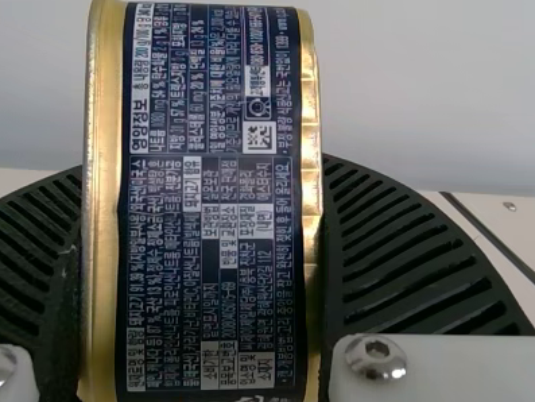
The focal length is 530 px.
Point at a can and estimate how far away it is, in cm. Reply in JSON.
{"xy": [204, 166], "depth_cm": 10.2}
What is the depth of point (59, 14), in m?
0.329
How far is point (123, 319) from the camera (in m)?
0.098
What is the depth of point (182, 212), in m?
0.101
